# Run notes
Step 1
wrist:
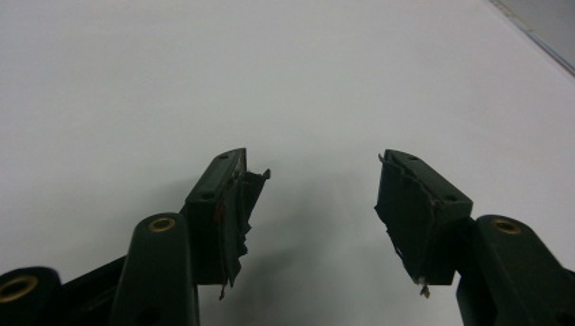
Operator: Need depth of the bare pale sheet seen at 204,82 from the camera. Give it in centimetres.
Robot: 16.0 centimeters or so.
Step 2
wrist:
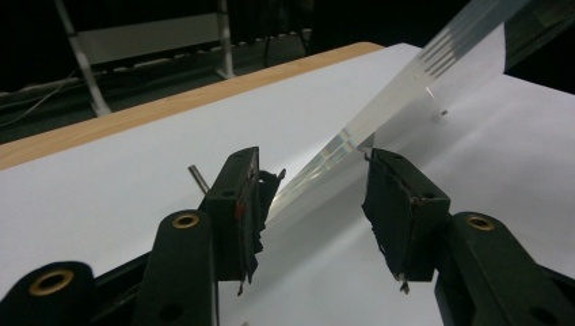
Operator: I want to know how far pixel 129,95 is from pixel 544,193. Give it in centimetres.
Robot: Around 187.6 centimeters, point to point.
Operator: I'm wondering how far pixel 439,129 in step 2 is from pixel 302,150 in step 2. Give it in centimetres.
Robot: About 17.7 centimeters, straight-line.
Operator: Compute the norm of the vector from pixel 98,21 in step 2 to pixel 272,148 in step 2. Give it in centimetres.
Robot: Just about 172.1 centimeters.
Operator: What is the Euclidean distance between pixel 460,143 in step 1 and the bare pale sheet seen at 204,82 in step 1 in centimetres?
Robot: My estimate is 14.6 centimeters.
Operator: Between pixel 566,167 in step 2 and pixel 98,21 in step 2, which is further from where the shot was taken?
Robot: Pixel 98,21 in step 2 is the more distant one.
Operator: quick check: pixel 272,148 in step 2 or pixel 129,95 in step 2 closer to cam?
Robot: Pixel 272,148 in step 2 is nearer the lens.
